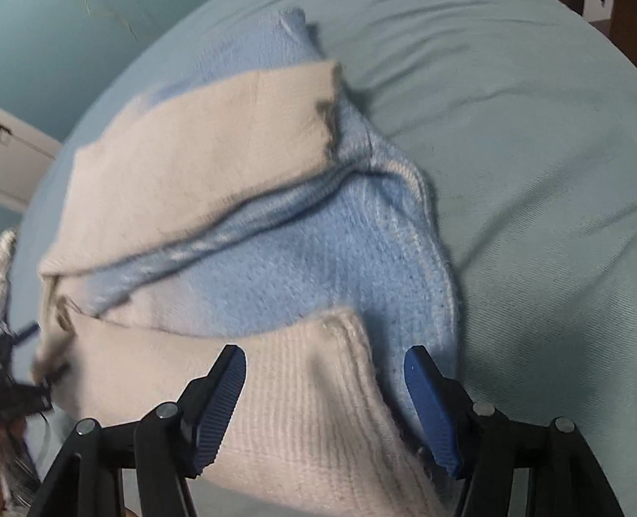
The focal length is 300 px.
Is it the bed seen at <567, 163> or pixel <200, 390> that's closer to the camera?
pixel <200, 390>
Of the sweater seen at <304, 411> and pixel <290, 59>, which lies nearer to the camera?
sweater seen at <304, 411>
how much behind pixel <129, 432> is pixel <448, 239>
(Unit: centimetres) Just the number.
8.9
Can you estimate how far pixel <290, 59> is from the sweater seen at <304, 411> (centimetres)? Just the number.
28.5
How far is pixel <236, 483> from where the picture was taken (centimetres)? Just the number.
12.6
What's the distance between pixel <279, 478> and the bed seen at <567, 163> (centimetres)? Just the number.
22.6
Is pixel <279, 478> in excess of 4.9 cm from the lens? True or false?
true
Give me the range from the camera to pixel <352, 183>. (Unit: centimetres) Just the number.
16.8
